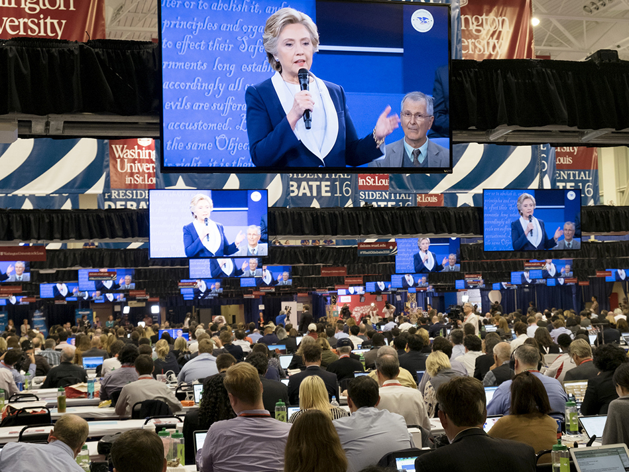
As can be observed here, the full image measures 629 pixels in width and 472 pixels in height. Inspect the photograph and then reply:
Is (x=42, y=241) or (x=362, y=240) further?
(x=362, y=240)

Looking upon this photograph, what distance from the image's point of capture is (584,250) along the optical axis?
23677 mm

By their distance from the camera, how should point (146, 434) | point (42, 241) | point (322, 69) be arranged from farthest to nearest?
point (42, 241) > point (322, 69) > point (146, 434)

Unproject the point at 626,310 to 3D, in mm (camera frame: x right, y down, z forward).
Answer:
(9712, 2319, 23551)

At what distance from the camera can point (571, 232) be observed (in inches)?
447

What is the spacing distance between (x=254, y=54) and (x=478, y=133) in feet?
8.63

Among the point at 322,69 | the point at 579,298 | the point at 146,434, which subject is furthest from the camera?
the point at 579,298

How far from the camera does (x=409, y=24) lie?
5.08 meters

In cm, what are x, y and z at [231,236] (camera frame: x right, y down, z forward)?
(-109, 0, 1011)

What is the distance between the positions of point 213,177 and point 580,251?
13166 millimetres

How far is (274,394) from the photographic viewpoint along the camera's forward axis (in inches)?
280

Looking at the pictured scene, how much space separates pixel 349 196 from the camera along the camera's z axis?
51.1ft

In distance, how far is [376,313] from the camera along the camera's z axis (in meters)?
44.1

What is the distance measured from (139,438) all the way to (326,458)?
2.69 feet

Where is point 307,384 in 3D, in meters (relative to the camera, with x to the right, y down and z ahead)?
(-0.05, 1.12, 5.76)

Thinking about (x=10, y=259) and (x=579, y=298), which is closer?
(x=10, y=259)

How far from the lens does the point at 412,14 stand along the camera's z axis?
5090mm

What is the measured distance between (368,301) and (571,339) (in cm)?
3476

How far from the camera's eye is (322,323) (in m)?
18.5

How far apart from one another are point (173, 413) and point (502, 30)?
5.14m

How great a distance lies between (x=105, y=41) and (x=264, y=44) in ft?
5.10

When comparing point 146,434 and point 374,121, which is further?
point 374,121

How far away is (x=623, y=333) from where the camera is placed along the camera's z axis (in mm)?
16759
